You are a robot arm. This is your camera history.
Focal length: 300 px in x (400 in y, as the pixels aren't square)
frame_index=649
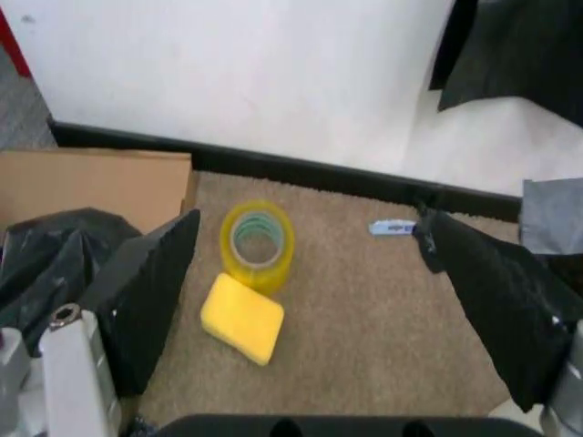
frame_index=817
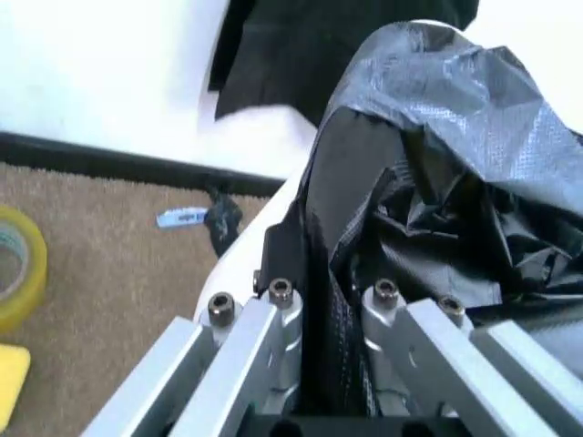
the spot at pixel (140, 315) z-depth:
455 millimetres
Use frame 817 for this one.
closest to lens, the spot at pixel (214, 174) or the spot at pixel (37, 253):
the spot at pixel (37, 253)
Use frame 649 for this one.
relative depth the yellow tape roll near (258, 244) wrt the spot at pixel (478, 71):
125 millimetres
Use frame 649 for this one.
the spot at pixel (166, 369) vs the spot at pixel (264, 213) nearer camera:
the spot at pixel (166, 369)
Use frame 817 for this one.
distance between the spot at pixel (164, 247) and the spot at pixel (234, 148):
182 millimetres
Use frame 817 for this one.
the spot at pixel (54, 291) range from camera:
406 millimetres
